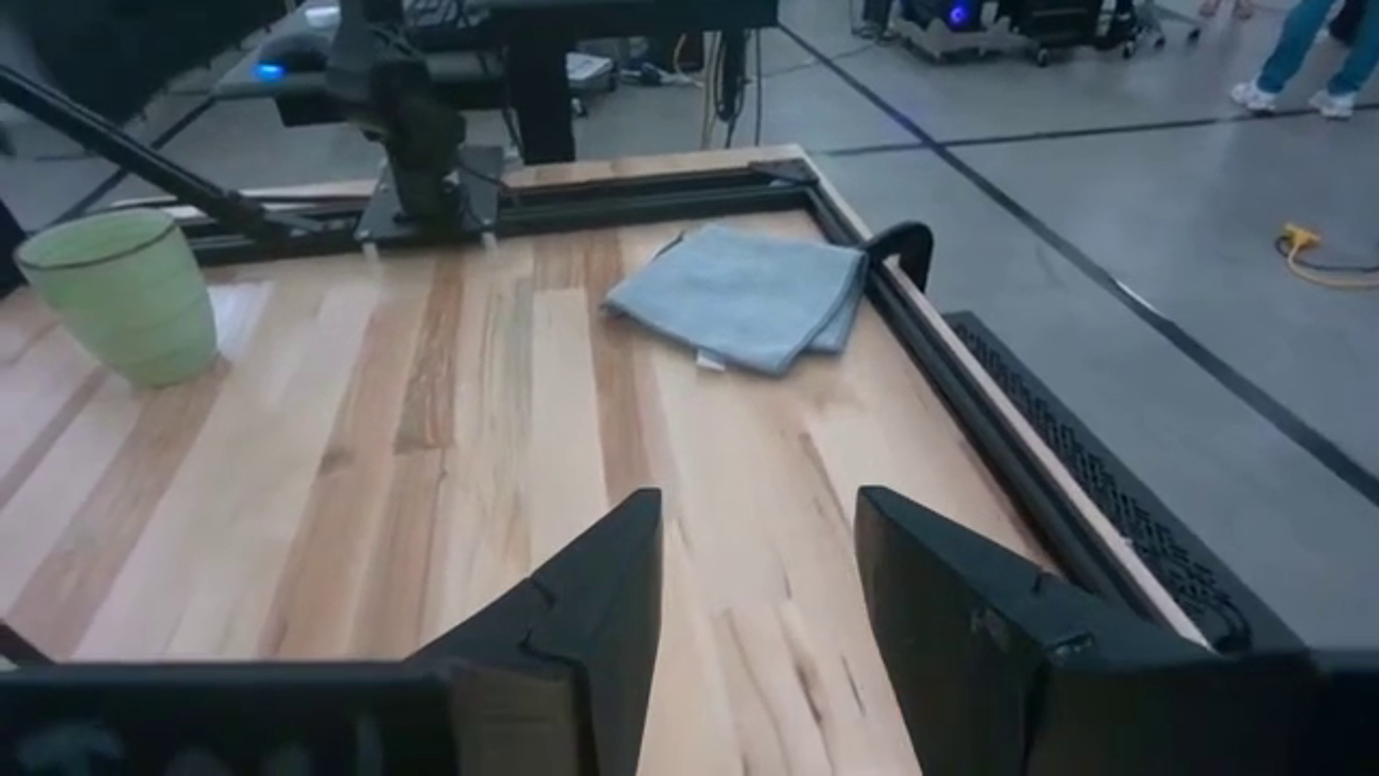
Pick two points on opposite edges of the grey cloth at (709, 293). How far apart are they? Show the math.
Actual size ≈ 18.3 cm
Edge pixels: (625, 279), (854, 319)
Apparent size = √((854 − 625)² + (319 − 279)²) = 232 px
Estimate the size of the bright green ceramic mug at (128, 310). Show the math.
Actual size ≈ 12.0 cm
Edge pixels: (87, 218), (161, 384)
Apparent size = √((161 − 87)² + (384 − 218)²) = 182 px
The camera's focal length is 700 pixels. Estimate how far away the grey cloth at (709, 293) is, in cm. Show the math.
Distance from the camera = focal length × actual size ÷ apparent size = 700 × 18.3 ÷ 232 = 55.2 cm
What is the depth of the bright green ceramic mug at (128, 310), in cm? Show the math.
Distance from the camera = focal length × actual size ÷ apparent size = 700 × 12.0 ÷ 182 = 46.2 cm
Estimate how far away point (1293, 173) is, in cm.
271.6
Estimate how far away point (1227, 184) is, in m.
2.668
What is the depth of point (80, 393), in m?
0.495
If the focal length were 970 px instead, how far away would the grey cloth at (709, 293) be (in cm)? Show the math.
Distance from the camera = focal length × actual size ÷ apparent size = 970 × 18.3 ÷ 232 = 76.5 cm
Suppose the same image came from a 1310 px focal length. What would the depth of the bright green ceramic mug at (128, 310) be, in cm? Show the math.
Distance from the camera = focal length × actual size ÷ apparent size = 1310 × 12.0 ÷ 182 = 86.4 cm
